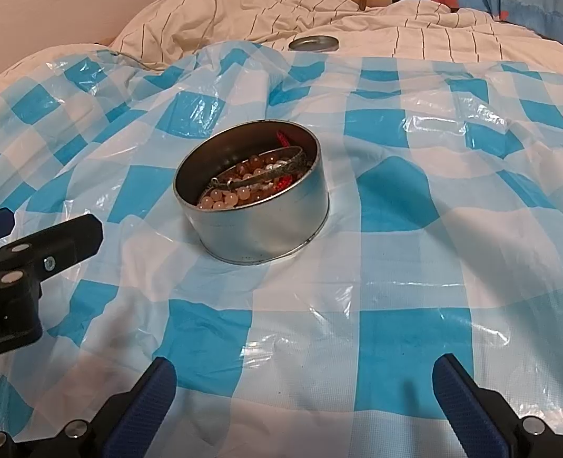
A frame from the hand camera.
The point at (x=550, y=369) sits 10 centimetres from the camera.
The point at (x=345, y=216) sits 20 centimetres from the camera.
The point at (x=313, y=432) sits 12 centimetres from the camera.
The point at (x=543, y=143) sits 20 centimetres from the camera.
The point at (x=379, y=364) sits 13 centimetres from the camera.
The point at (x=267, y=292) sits 17 centimetres from the camera.
